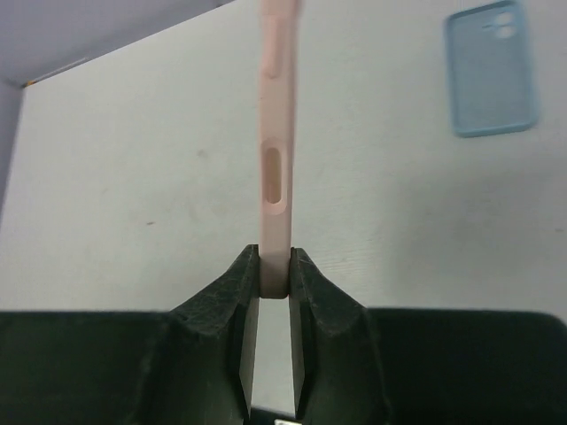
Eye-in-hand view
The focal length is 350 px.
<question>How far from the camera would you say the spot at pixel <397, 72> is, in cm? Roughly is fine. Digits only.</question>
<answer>41</answer>
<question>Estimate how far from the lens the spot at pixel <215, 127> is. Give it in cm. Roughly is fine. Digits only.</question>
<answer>51</answer>
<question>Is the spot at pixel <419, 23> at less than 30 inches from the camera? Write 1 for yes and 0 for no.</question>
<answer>1</answer>
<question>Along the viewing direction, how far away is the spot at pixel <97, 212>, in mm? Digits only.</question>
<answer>572</answer>
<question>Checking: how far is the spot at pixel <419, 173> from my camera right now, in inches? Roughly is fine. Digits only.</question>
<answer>15</answer>
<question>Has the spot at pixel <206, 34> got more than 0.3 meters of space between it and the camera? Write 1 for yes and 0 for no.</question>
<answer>1</answer>
